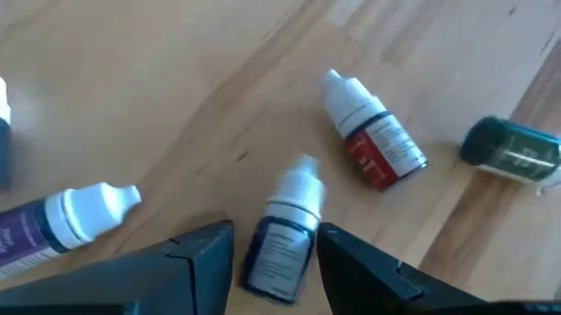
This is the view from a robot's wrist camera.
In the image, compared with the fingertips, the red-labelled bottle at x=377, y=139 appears higher.
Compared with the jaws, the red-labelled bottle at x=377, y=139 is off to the right.
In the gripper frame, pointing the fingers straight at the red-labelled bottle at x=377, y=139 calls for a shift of 0.032 meters to the right and 0.031 meters up.
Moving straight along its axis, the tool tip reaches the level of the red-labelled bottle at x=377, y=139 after 0.009 meters.
